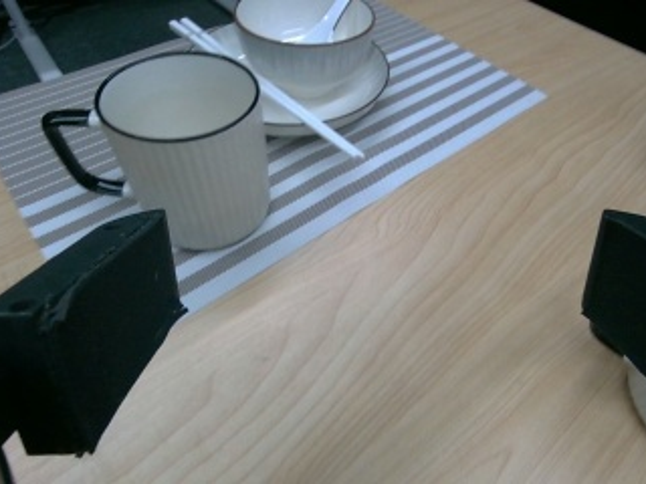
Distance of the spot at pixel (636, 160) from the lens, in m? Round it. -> 0.37 m
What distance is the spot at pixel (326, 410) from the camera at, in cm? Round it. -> 24 cm
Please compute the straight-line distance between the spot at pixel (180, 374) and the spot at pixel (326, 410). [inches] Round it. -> 3 in
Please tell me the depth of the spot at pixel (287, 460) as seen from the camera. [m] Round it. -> 0.22 m
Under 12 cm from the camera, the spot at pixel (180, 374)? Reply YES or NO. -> NO
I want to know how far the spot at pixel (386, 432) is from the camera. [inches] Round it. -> 9 in
